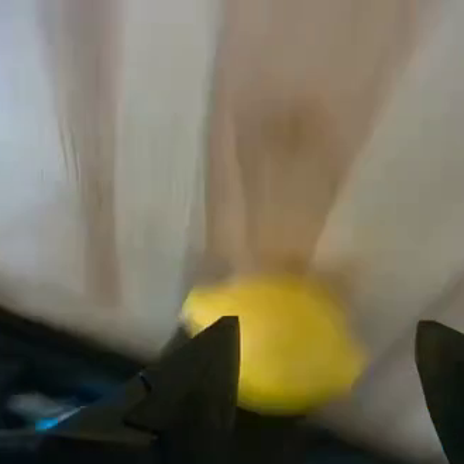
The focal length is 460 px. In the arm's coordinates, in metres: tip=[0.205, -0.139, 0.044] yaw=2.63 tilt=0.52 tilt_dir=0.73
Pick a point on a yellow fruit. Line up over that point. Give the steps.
Yellow fruit: at (272, 346)
Going straight down, the gripper lands at: (345, 227)
Error right in the picture ≈ -0.018 m
Error up in the picture ≈ -0.031 m
Picture right, in the arm's axes = (cos(yaw), sin(yaw)) = (cos(2.63), sin(2.63)) = (-0.872, 0.490)
Picture up, in the arm's axes = (-sin(yaw), cos(yaw)) = (-0.490, -0.872)
Move = error right · picture right + error up · picture up = -0.018 · (-0.872, 0.490) + (-0.031) · (-0.490, -0.872) = (0.031, 0.018) m
Goal = tip + move = (0.205, -0.139) + (0.031, 0.018) = (0.236, -0.121) m
Length of the move = √(0.031² + 0.018²) = 0.036 m
Lined up already (within 0.02 m)? 0.036 ≥ 0.02, so no
